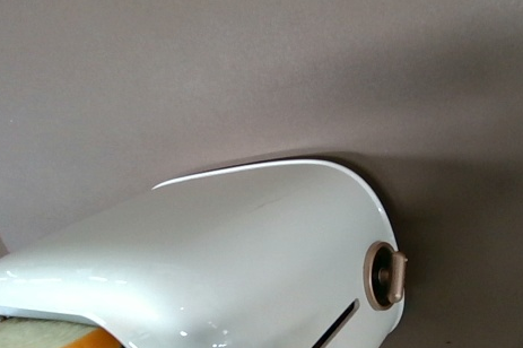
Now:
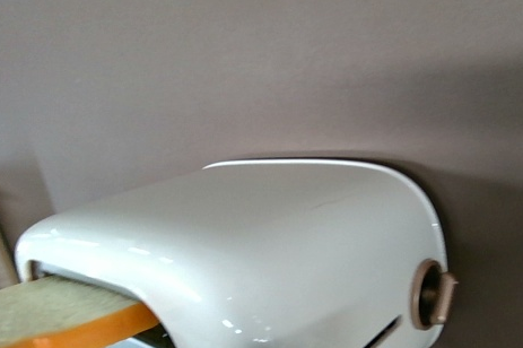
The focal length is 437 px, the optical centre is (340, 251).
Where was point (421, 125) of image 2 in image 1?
[352, 115]
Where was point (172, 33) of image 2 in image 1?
[97, 60]
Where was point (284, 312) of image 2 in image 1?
[236, 312]
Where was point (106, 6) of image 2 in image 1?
[26, 41]
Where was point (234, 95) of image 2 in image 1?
[169, 113]
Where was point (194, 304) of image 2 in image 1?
[148, 319]
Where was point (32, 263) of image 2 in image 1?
out of view
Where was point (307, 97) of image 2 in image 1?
[240, 104]
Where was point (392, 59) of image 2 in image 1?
[313, 56]
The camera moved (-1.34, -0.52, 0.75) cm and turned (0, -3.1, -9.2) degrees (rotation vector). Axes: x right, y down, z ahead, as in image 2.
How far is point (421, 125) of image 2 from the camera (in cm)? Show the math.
Same point in image 1: (352, 115)
Lens distortion: small
Without the rotation = (352, 115) rotated by (0, 3.1, 9.2) degrees = (397, 120)
Parallax in x = 397 - 421 = -24 px
Pixels from centre = 397 - 340 = 57 px
Depth = (focal length * move right - pixels from centre * move ahead) / parallax = (437 * (-1.34) - 57 * 0.75) / (-24) = (-585.58 - 42.75) / (-24) = -628.33 / (-24) = 26.2 cm
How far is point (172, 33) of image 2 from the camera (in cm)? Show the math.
Same point in image 1: (97, 60)
Lens distortion: small
Without the rotation = (97, 60) rotated by (0, 3.1, 9.2) degrees = (159, 31)
Parallax in x = 159 - 172 = -13 px
Pixels from centre = 159 - 340 = -181 px
Depth = (focal length * move right - pixels from centre * move ahead) / parallax = (437 * (-1.34) - (-181) * 0.75) / (-13) = (-585.58 - (-135.75)) / (-13) = -449.83 / (-13) = 34.6 cm
